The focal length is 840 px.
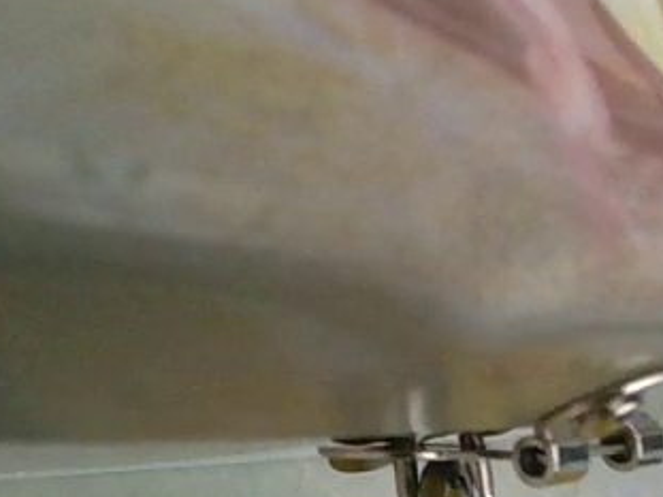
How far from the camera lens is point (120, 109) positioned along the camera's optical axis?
0.134 ft

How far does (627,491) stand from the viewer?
0.584 feet

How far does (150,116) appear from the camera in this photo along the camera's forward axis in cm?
4.2

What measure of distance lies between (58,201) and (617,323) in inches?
1.43

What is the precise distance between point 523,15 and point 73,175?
0.03m

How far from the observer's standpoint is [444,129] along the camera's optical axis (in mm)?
49

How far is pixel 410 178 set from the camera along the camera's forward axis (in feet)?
0.16

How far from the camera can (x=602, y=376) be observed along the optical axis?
6.3 cm

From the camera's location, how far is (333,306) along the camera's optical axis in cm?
4.9

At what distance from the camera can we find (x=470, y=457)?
0.240ft

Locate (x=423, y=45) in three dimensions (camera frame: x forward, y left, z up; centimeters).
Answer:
(5.0, -0.6, 1.2)

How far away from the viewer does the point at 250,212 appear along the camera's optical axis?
0.04 meters

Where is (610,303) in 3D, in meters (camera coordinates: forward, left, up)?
(0.054, -0.019, -0.004)

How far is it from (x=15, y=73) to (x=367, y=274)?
0.066ft

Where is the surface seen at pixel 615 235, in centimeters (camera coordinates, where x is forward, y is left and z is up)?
(5.5, -1.9, 0.1)
